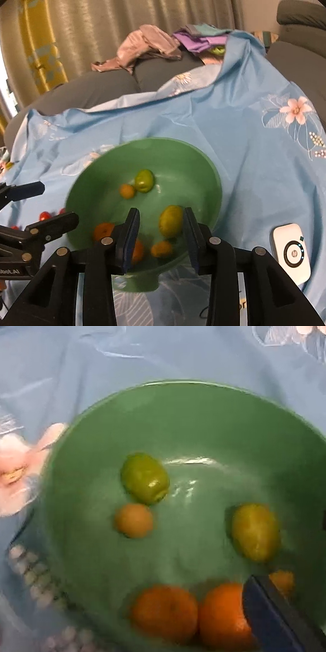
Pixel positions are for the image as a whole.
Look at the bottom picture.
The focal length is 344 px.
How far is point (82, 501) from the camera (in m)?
0.242
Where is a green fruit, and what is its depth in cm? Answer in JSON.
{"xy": [144, 477], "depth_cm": 26.1}
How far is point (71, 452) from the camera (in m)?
0.220
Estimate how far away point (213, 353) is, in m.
0.449
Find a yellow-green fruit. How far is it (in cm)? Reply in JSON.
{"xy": [255, 532], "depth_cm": 22.5}
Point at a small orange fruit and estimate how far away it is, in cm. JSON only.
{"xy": [133, 519], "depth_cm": 24.7}
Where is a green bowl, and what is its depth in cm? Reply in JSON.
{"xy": [313, 454], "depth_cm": 22.9}
